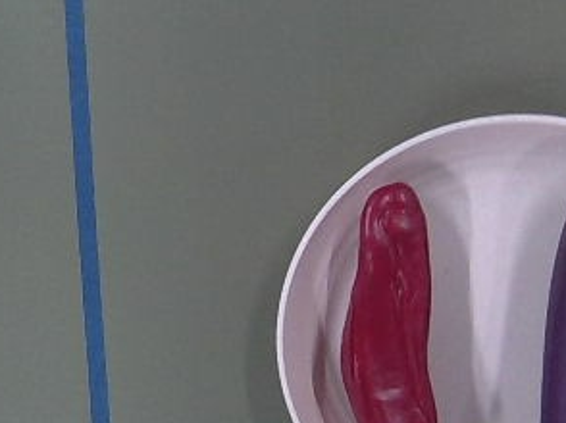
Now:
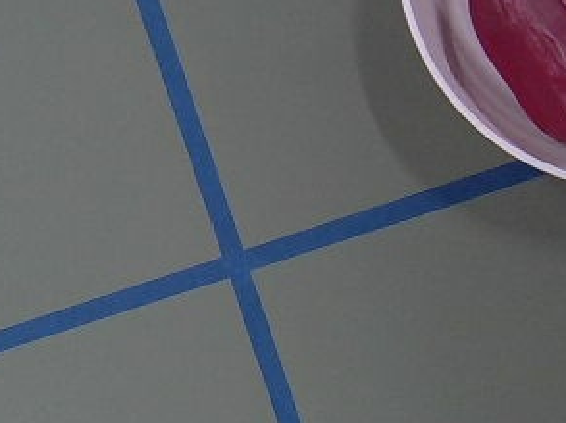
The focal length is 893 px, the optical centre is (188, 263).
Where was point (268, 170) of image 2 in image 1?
[150, 404]
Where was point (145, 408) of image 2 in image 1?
out of view
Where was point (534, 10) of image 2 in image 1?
[381, 377]
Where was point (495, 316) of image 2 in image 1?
out of view
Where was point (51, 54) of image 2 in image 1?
[1, 247]
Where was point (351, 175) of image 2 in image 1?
out of view
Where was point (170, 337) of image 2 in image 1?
out of view
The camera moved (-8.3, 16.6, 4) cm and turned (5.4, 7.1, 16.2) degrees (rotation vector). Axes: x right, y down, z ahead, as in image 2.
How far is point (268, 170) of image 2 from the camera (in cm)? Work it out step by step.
In image 1: (150, 404)
Lens distortion: small
With the camera's turn undone = (150, 404) rotated by (-5.4, -7.1, -16.2) degrees = (92, 514)
Shift in y = 514 − 170 = 344 px
Pixels from centre = 514 − 263 = 251 px
Depth = (focal length × move down − pixels from centre × move ahead) / shift = (893 × 16.6 − 251 × 4) / 344 = (14823.8 − 1004) / 344 = 13819.8 / 344 = 40.2 cm
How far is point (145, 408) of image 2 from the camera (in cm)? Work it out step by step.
In image 1: out of view, so can't triangulate
Estimated depth ≈ 41.2 cm
